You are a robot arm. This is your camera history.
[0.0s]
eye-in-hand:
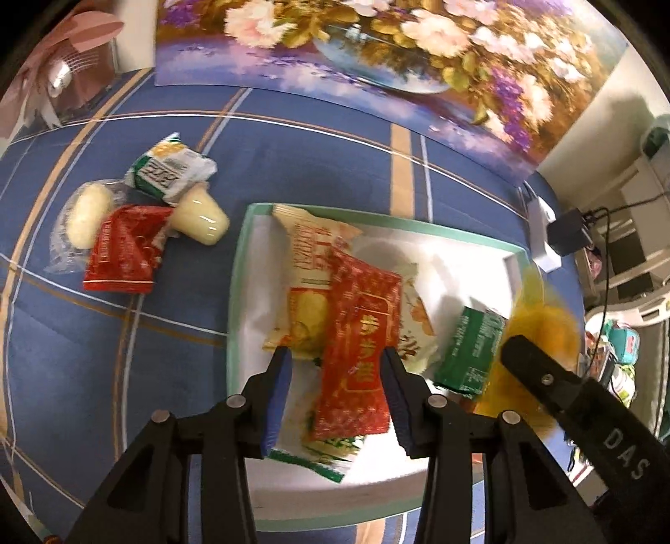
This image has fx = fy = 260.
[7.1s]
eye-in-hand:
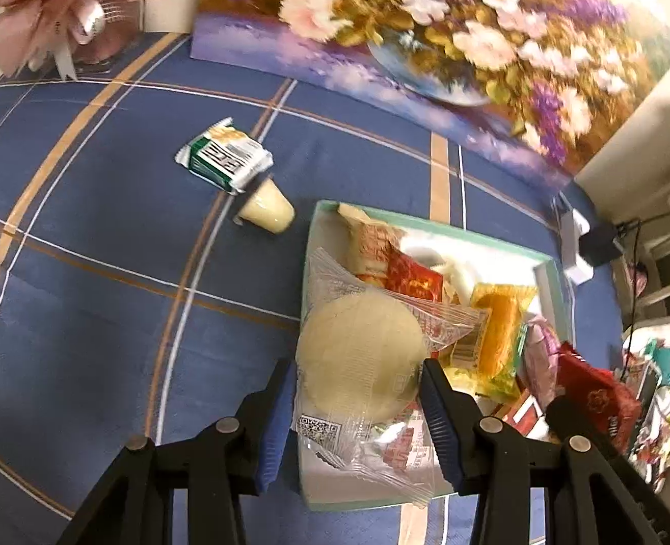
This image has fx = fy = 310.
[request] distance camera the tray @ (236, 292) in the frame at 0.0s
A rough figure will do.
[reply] The tray @ (236, 292) in the frame at 0.0s sits 15 cm from the camera.
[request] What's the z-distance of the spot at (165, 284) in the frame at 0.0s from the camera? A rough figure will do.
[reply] The camera sees the spot at (165, 284) in the frame at 0.0s at a depth of 17 cm.
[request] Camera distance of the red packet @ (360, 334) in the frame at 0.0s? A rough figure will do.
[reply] The red packet @ (360, 334) in the frame at 0.0s sits 15 cm from the camera.
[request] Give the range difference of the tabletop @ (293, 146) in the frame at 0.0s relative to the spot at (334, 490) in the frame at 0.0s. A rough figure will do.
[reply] Taking the spot at (334, 490) in the frame at 0.0s as the reference, the tabletop @ (293, 146) in the frame at 0.0s is farther away by 8 cm.
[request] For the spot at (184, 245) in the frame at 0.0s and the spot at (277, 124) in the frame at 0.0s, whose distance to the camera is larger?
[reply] Of the spot at (184, 245) in the frame at 0.0s and the spot at (277, 124) in the frame at 0.0s, the one farther from the camera is the spot at (277, 124) in the frame at 0.0s.
